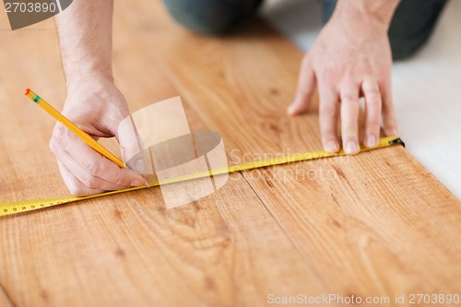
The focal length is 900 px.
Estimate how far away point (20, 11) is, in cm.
114.5
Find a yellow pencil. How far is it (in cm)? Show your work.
Position in the image: (73, 127)
Edge pixels: (26, 90), (124, 167)
Size in the image = sqrt((124 - 26)^2 + (167 - 90)^2) = 125 px
Actual size: about 12.5 cm
Distance = focal length * actual size / size in the image = 900 * 12.5 / 125 = 90.0 cm
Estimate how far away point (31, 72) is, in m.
1.215
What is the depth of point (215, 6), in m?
1.282
